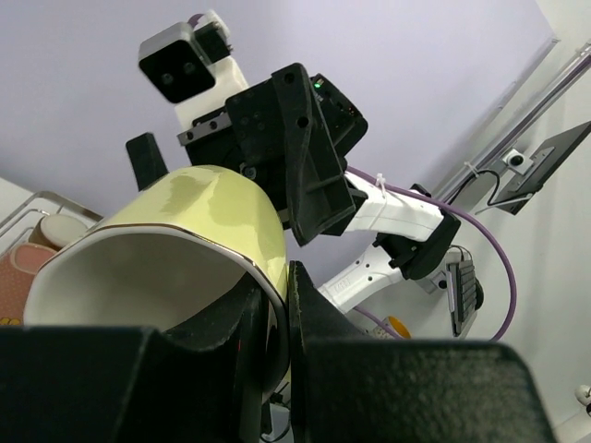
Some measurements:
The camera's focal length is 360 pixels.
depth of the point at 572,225 Along the camera's viewing axis, the point at 572,225 is 1.032 m out.
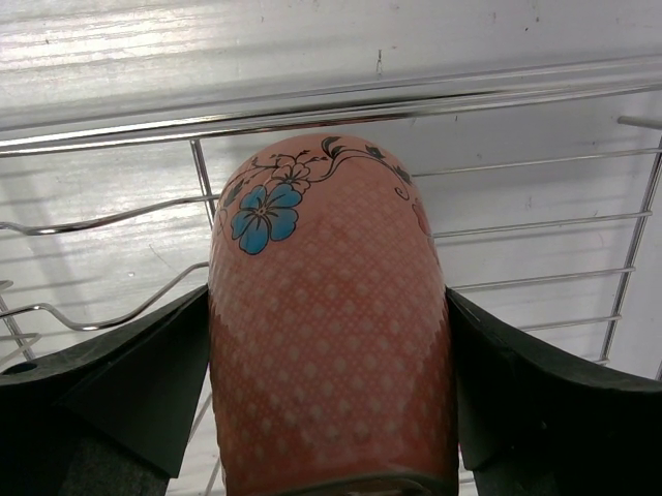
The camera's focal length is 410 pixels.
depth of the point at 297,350 Along the camera's viewing axis, the point at 297,350 is 0.087 m out.
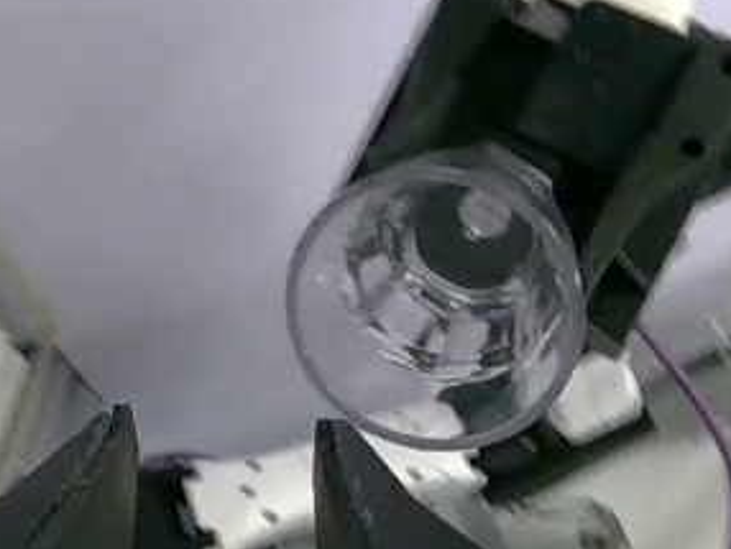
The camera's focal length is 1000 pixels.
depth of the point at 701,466 Along the camera's viewing axis, the point at 701,466 is 1.137 m out.
